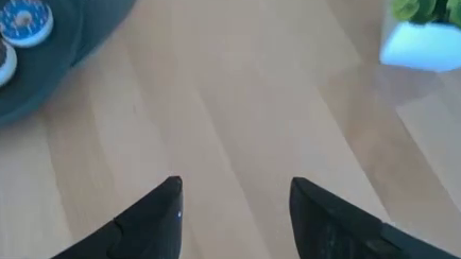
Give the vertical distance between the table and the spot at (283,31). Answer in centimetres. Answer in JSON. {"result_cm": 0.0}
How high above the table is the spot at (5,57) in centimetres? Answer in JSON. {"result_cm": 2.7}
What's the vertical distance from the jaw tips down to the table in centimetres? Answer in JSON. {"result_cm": 15.9}
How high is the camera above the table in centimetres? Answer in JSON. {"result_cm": 26.9}
